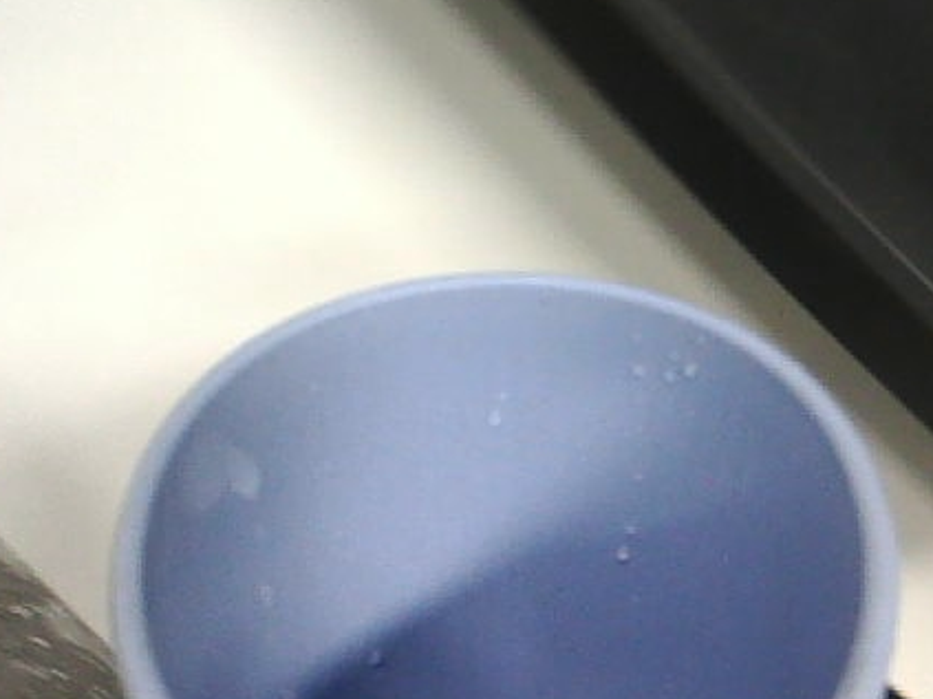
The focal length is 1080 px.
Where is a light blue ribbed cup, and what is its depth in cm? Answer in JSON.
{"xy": [508, 576], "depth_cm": 16.8}
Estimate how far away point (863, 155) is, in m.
0.259
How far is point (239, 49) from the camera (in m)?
0.347
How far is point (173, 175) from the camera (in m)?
0.369
